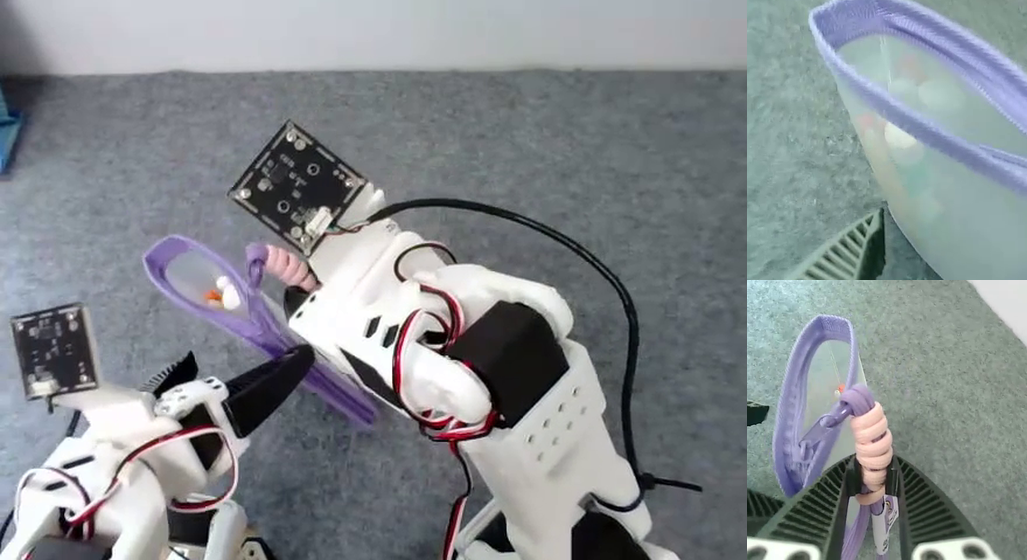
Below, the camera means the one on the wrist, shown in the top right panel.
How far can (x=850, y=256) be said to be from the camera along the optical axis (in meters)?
0.097

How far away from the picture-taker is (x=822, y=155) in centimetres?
31.8

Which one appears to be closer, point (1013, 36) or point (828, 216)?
point (828, 216)

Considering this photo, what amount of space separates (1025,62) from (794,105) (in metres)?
0.285

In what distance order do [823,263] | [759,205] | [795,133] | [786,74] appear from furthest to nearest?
[786,74] → [795,133] → [759,205] → [823,263]

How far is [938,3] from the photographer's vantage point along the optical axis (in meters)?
0.457

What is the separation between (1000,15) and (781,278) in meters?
0.406

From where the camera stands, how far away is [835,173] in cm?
31.3

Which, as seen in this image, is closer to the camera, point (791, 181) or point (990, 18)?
point (791, 181)

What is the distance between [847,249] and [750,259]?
192 mm

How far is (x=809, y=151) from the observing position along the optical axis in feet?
1.039

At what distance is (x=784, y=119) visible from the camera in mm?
326

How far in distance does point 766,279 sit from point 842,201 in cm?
8.0

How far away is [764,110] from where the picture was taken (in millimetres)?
325

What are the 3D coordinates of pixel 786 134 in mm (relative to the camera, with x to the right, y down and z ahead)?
(-85, -5, 319)

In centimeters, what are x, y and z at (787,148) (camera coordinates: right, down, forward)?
(-8.3, 0.8, 31.3)

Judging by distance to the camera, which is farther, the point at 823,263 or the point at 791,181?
the point at 791,181

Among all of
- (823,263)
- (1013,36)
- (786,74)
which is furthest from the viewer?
(1013,36)

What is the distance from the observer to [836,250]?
101 millimetres

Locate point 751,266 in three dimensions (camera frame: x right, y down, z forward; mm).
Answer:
(-96, 90, 262)

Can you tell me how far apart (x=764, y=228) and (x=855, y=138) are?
0.109 metres

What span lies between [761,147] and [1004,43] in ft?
1.040

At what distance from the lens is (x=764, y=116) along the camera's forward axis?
32.2 centimetres
